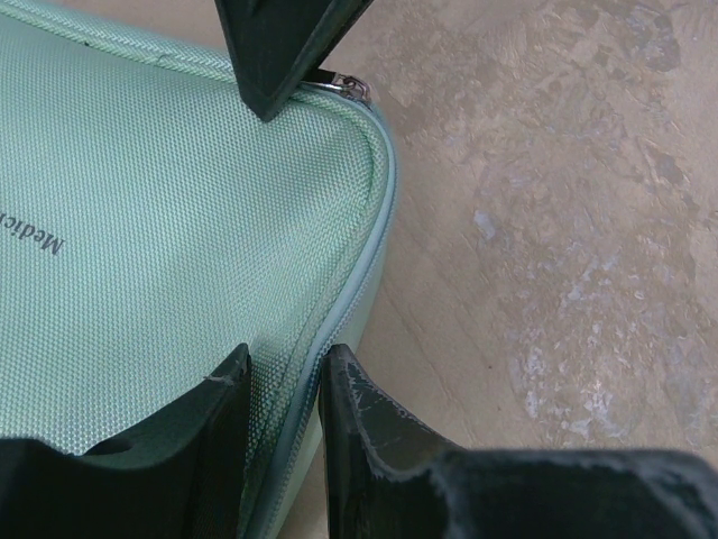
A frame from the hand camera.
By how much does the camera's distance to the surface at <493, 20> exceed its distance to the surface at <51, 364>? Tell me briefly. By about 14.9 centimeters.
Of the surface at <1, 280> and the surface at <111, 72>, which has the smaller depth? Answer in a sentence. The nearer one is the surface at <1, 280>.
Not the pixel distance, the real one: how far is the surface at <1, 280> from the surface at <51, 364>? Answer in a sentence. I get 3.5 centimeters.
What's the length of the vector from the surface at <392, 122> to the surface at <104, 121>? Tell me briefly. 15.0 centimeters
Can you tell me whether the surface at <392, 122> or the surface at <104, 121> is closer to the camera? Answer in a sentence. It's the surface at <104, 121>.
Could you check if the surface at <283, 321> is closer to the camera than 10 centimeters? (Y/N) N
